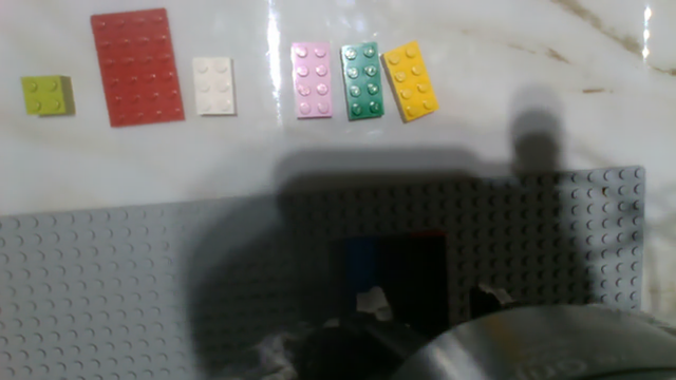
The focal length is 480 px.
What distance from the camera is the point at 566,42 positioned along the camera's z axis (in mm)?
225

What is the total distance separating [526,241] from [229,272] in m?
0.15

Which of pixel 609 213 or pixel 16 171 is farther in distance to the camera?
pixel 609 213

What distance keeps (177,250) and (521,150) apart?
0.17 m

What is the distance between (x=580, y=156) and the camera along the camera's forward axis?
0.23 metres

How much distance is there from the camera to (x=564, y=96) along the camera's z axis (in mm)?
229

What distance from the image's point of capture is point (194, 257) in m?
0.23

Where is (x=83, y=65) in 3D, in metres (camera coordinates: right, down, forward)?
(-0.114, -0.056, 0.210)

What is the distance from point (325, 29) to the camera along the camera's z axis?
21.6 cm

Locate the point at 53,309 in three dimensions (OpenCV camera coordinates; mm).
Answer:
(-137, 55, 226)

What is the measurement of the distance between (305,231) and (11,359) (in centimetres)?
15.4

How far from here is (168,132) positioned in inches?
8.57

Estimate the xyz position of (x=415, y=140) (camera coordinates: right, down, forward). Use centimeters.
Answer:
(3.4, -2.5, 22.7)

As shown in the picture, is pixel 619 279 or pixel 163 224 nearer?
pixel 163 224

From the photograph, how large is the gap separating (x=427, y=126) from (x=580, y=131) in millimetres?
75

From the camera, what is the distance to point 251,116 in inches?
8.63

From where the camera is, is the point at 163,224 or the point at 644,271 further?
the point at 644,271

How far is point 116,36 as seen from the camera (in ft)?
0.68

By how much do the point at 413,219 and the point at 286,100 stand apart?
82 mm

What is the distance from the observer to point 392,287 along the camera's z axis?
229 mm

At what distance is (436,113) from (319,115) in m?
0.06
